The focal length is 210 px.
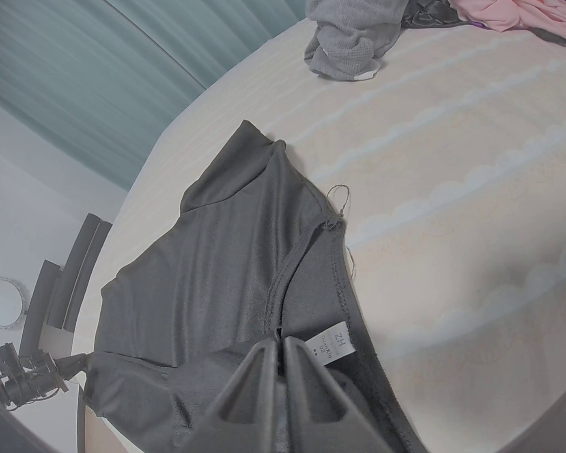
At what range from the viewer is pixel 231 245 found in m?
0.213

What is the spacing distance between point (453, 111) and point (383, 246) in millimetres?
144

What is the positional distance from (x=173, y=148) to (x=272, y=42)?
659mm

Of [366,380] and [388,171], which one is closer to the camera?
[366,380]

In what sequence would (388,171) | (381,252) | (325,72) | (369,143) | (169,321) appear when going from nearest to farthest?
(381,252) → (388,171) → (369,143) → (169,321) → (325,72)

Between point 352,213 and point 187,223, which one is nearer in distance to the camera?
point 352,213

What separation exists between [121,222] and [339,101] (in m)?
0.830

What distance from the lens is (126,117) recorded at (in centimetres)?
139.9

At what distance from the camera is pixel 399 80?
19.8 centimetres

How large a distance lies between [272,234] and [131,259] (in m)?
0.411

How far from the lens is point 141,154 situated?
175.1cm

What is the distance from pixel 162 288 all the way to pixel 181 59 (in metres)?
1.568

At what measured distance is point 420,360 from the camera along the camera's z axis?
0.090 meters

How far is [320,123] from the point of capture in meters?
0.237

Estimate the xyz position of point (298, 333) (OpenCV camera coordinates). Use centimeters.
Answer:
(1.1, 7.2, 13.3)

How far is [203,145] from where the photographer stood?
1.495 ft

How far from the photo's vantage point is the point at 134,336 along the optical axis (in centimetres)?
25.0

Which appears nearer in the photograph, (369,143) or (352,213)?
(352,213)

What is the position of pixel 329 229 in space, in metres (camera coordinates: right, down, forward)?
(0.035, 0.002, 0.157)

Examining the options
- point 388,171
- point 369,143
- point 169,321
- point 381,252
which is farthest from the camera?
point 169,321

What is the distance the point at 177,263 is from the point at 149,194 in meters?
0.431

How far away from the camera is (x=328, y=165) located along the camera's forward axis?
19.7 cm

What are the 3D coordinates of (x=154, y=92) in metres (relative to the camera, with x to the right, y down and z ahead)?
(-0.963, -1.025, 1.273)
